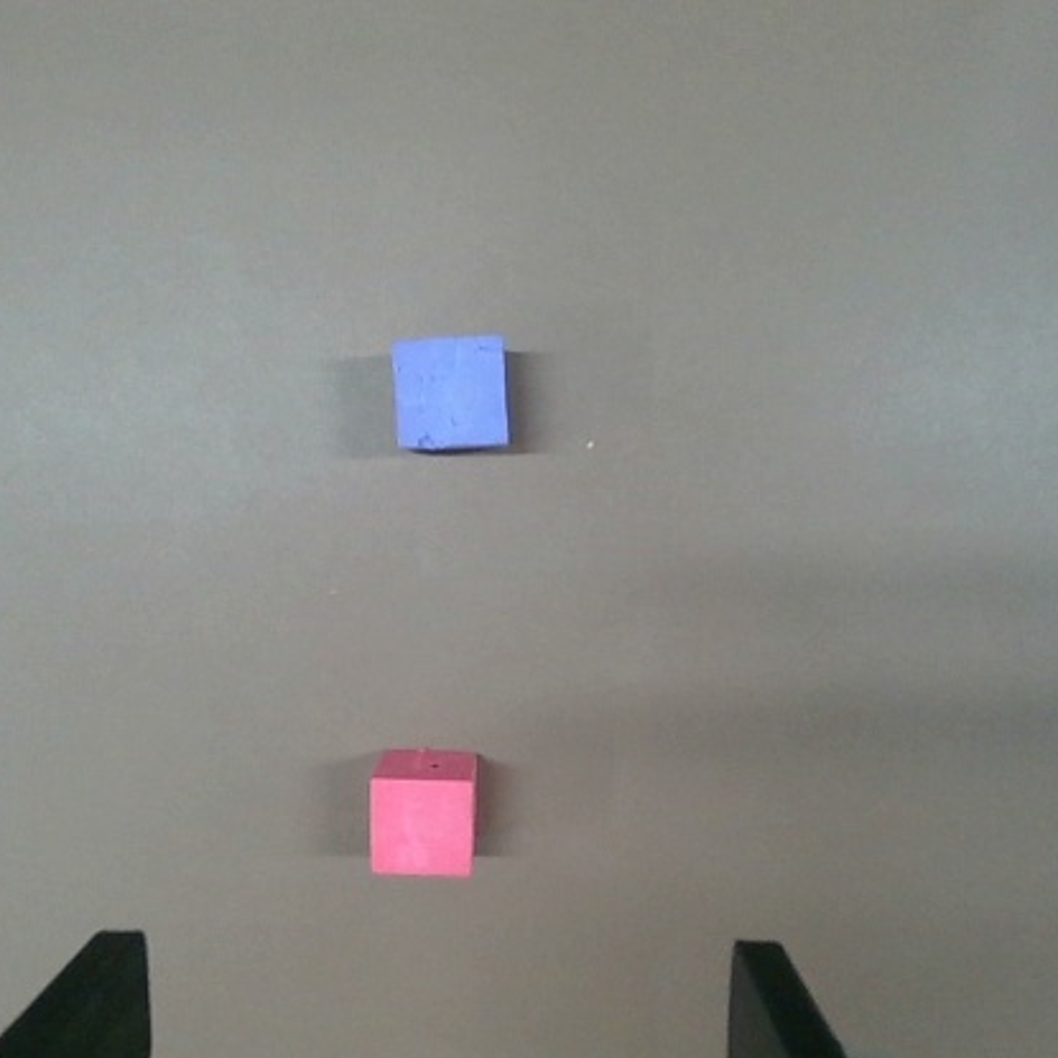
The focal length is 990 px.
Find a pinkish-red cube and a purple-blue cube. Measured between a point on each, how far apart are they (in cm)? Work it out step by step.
Pinkish-red cube: at (424, 789), depth ≈ 58.1 cm
Purple-blue cube: at (447, 376), depth ≈ 54.4 cm
Difference across the image ≈ 23.4 cm
Depth difference = 58.1 - 54.4 = 3.7 cm
Straight-line distance = √(difference across the image² + depth difference²) = √(23.4² + 3.7²) = 23.7 cm
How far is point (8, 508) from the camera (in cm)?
61.6
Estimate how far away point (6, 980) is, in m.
0.667
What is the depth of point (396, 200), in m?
0.585
